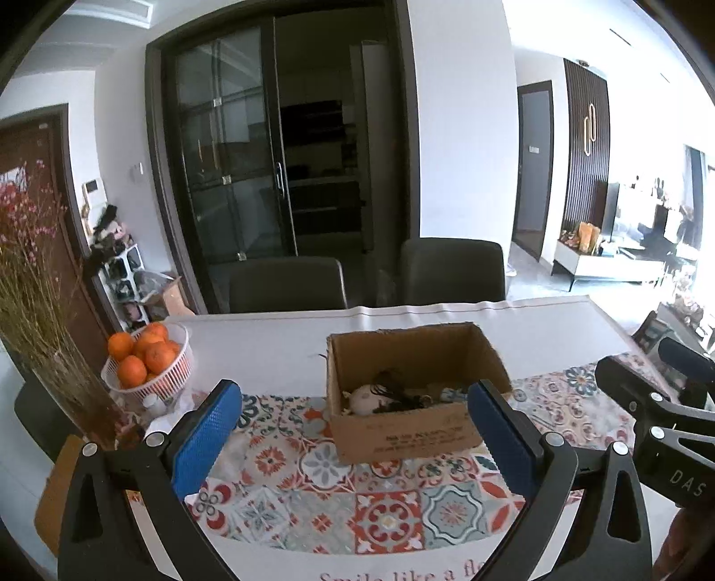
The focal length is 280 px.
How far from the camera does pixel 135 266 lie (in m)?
1.443

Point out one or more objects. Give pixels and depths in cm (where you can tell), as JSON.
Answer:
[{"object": "dark glass sliding door", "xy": [233, 148]}, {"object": "dining table", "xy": [277, 344], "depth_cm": 63.5}, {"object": "brown cardboard box", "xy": [416, 429], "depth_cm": 31.6}]

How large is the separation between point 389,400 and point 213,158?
1.636 m

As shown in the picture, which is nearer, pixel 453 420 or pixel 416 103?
pixel 453 420

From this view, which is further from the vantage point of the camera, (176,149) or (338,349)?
(176,149)

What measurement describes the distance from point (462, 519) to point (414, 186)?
139.9 cm

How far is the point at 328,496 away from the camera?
0.329m

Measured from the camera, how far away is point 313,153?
2.903 metres

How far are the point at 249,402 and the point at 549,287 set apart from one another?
2730mm

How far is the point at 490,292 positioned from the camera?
2.810 ft

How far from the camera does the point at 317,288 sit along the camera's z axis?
0.774 m

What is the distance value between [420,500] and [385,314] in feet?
1.555

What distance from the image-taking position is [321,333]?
0.664 meters

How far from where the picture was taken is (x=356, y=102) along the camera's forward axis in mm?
1273

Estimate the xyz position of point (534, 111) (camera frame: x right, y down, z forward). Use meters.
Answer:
(2.244, -2.399, 2.231)

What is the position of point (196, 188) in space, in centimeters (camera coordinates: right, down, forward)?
(-98.6, -72.0, 140.8)

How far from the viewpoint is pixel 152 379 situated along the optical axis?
443 millimetres

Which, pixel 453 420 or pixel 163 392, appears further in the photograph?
pixel 163 392
